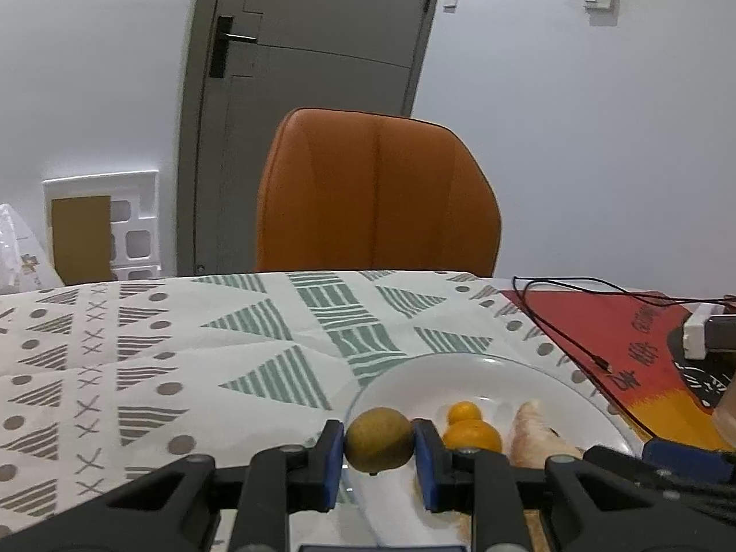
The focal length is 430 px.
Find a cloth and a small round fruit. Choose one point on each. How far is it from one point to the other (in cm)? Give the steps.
Cloth: pixel (57, 395), depth ≈ 24.0 cm
Small round fruit: pixel (378, 439), depth ≈ 13.7 cm
Difference in the image plane ≈ 23.2 cm
Depth difference = 24.0 - 13.7 = 10.3 cm
Distance = sqrt(difference in the image plane^2 + depth difference^2) = sqrt(23.2^2 + 10.3^2) = 25.4 cm
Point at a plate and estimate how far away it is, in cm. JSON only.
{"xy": [419, 387], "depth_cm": 29.7}
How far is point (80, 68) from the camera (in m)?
0.980
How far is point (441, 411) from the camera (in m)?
0.299
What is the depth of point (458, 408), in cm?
29.0
